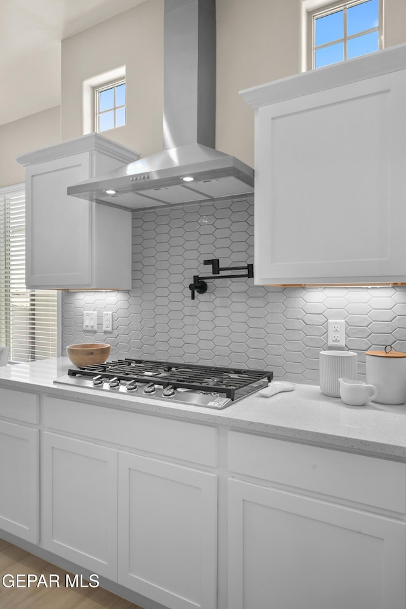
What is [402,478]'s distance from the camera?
121cm

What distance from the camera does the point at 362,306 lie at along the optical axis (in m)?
1.92

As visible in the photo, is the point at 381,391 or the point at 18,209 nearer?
the point at 381,391

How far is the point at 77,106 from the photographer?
2.91 m

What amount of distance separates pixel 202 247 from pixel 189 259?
11 cm

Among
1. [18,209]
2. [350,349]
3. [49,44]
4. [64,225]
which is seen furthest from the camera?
[18,209]

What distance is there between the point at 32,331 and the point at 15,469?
1953 millimetres

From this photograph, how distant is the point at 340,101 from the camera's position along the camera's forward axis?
165 cm

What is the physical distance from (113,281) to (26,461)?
42.4 inches

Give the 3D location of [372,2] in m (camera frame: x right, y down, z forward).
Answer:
(0.82, -1.46, 2.00)

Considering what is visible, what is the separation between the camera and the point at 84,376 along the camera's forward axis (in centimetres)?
207

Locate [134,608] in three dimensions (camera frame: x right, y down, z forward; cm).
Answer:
(-30, 132, 180)

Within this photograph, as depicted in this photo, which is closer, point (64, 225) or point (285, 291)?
point (285, 291)

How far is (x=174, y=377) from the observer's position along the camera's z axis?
6.27ft

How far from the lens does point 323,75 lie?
166 centimetres

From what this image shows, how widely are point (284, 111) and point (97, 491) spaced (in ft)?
6.07

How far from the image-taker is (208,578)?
1529 millimetres

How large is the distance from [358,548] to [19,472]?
1.65 meters

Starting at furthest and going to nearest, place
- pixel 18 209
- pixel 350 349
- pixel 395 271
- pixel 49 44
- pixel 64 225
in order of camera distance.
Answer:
1. pixel 18 209
2. pixel 49 44
3. pixel 64 225
4. pixel 350 349
5. pixel 395 271

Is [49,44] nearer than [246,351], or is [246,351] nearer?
[246,351]

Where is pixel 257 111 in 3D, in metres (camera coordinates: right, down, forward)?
(0.24, -0.86, 1.84)

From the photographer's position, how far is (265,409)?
1572 millimetres

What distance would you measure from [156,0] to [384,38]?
1434mm
